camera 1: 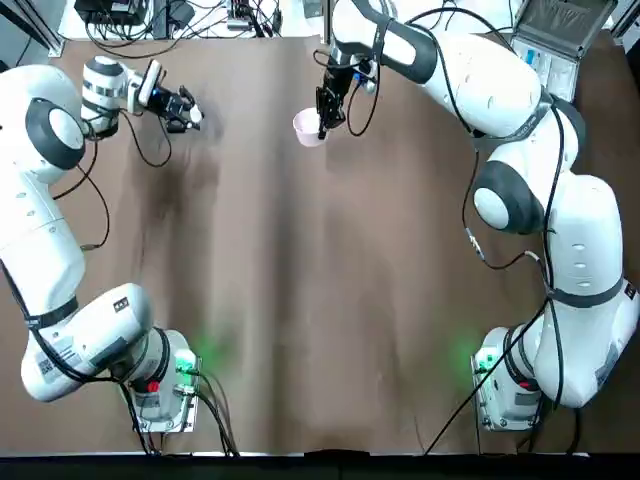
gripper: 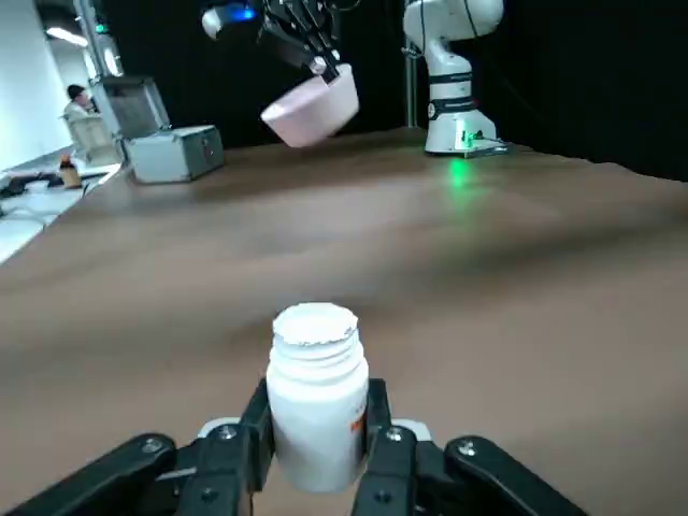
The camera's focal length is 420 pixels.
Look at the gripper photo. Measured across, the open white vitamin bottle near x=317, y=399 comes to 30 mm.
